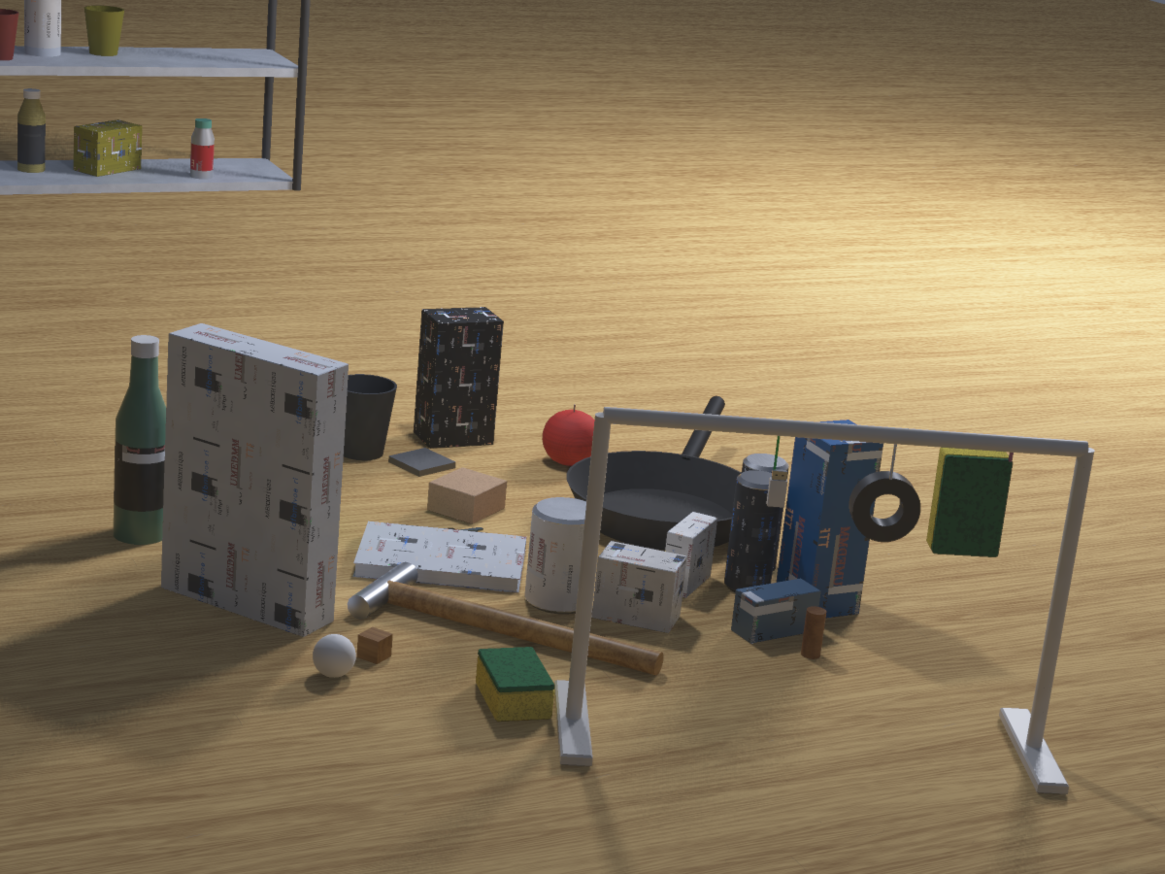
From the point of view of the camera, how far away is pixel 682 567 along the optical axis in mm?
2353

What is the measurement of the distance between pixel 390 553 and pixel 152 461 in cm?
28.1

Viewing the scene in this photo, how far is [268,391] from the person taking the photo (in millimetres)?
2197

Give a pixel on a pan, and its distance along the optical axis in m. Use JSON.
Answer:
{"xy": [661, 489], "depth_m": 2.747}

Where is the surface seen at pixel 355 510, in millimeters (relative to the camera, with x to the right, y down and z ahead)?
(-269, 87, 2600)

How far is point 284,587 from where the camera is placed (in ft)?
7.38

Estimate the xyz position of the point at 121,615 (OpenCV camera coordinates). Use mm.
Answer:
(-477, 184, 2265)

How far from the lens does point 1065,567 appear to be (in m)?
2.08

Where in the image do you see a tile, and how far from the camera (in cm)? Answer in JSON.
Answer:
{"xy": [421, 461], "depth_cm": 275.1}

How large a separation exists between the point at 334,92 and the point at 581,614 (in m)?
3.14

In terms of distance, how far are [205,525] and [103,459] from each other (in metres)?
0.45

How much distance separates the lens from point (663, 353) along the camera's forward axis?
3313 millimetres

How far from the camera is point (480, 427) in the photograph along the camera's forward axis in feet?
9.33

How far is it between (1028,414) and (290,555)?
1.36 meters

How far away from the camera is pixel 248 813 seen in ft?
6.26

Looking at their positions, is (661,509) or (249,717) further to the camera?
(661,509)

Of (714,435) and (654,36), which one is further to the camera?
(654,36)

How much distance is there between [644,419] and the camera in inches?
79.06

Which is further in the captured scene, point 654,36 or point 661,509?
point 654,36
